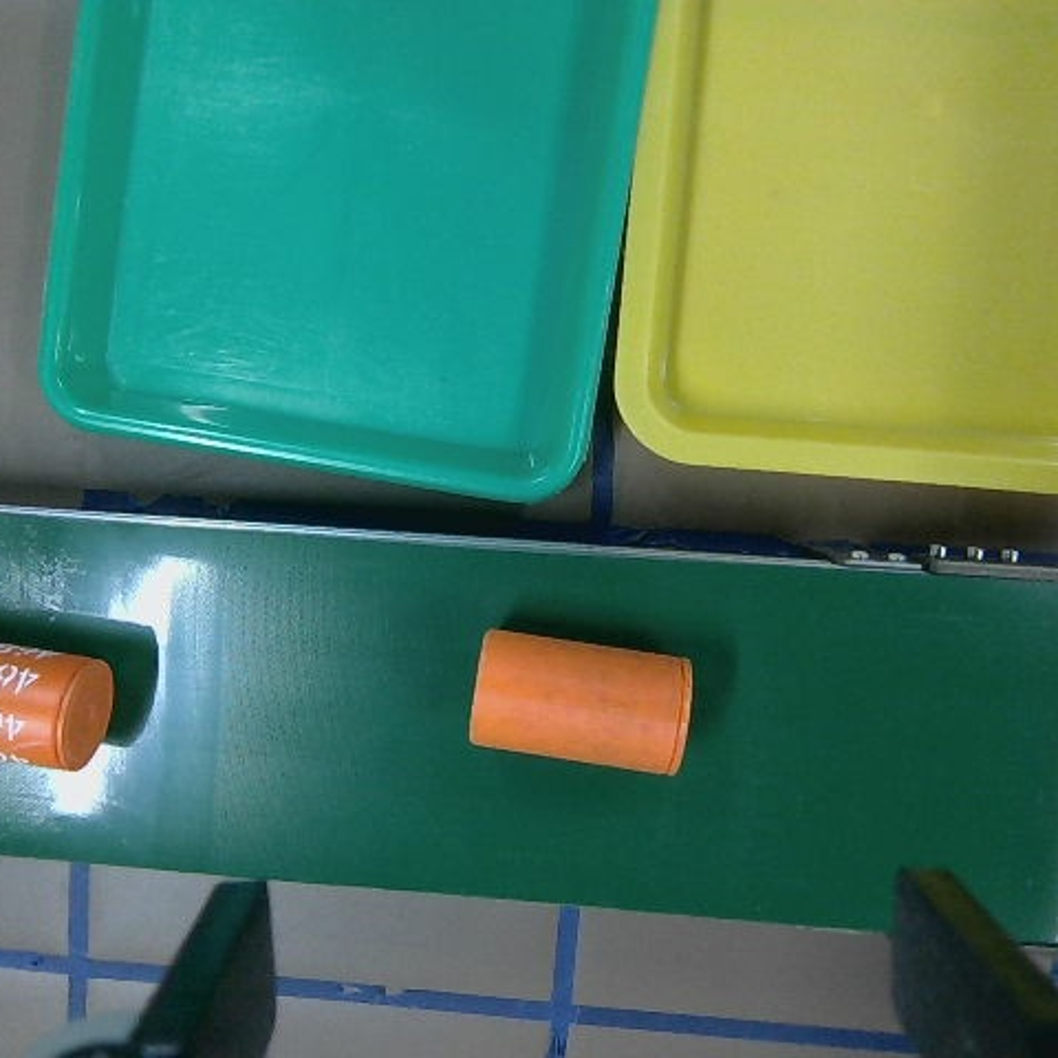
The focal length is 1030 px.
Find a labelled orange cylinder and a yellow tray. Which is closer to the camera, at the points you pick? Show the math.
Labelled orange cylinder: pixel (563, 699), depth ≈ 39.6 cm
Yellow tray: pixel (915, 225), depth ≈ 45.6 cm
Compare the depths: 39.6 < 45.6
Closer to the camera: labelled orange cylinder
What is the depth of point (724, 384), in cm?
46.8
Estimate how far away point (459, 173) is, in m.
0.46
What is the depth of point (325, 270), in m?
0.47
